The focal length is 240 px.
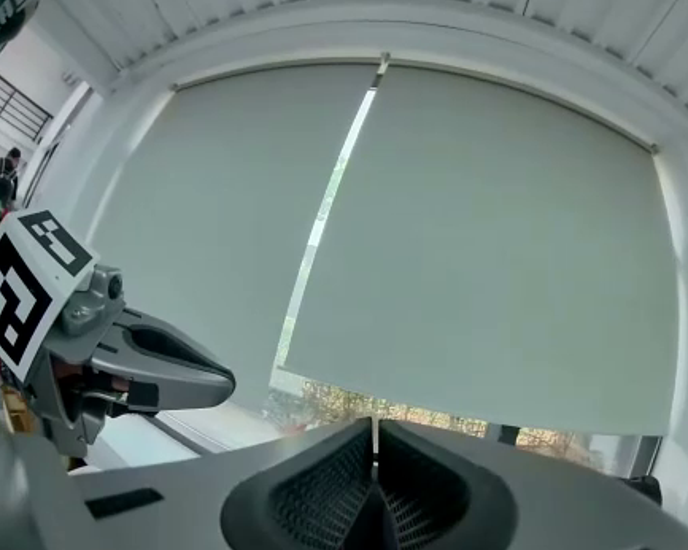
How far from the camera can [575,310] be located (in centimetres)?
73.4

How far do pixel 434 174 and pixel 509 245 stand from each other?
0.454m

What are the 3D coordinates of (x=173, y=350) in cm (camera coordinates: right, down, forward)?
(-13.3, 5.5, 16.5)

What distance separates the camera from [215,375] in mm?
161

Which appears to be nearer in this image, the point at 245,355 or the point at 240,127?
the point at 245,355

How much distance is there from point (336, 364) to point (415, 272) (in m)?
0.461

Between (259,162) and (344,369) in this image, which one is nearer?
(344,369)

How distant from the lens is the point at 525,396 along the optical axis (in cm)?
68.8

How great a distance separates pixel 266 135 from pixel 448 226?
1107mm

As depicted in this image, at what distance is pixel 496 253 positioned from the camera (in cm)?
86.4

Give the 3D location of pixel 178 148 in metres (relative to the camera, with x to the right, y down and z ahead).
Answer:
(-1.152, -0.884, 1.463)

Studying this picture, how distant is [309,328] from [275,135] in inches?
42.05

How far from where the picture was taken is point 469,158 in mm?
1007

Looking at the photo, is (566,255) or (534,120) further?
(534,120)

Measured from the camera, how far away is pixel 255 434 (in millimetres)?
1043

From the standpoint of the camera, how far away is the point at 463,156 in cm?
101.5

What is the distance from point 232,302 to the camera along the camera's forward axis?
1.022 meters

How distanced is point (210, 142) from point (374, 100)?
3.357 ft

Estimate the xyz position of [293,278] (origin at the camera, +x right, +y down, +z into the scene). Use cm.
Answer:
(-20.9, 1.5, 99.3)

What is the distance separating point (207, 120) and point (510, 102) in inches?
76.61

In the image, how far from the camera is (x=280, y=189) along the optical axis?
3.746ft
